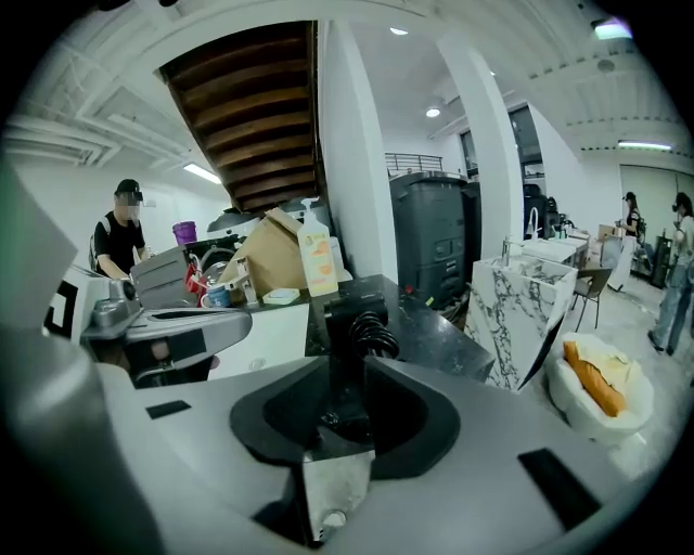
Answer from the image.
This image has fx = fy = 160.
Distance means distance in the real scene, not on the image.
Euclidean distance the spot at pixel <315, 199> to the spot at pixel <475, 350>: 54 cm
Euclidean distance the spot at pixel <418, 312> to the spot at pixel <222, 170>: 253 cm
Euclidean distance the spot at pixel <277, 265> to the spot at pixel <288, 166>: 186 cm
more distant of the spot at pixel <277, 265> / the spot at pixel <222, 170>: the spot at pixel <222, 170>
camera-to-spot at pixel <475, 350> distance: 21 cm
lens-to-spot at pixel <418, 312> distance: 35 cm
larger camera distance the spot at pixel <446, 151> or the spot at pixel <315, 199>: the spot at pixel <446, 151>
